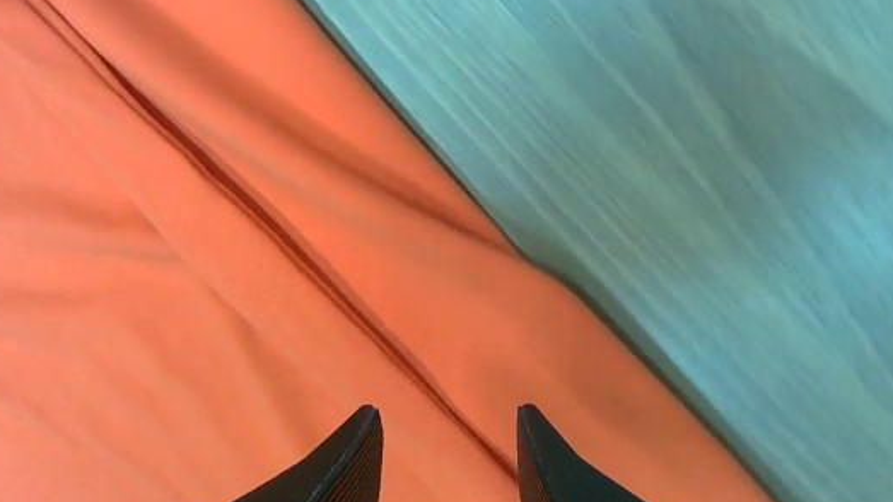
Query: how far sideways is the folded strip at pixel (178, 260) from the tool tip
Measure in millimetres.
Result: Roughly 93 millimetres to the left for the folded strip at pixel (178, 260).
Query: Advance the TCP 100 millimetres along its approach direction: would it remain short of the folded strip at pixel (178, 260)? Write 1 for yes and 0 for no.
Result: 0
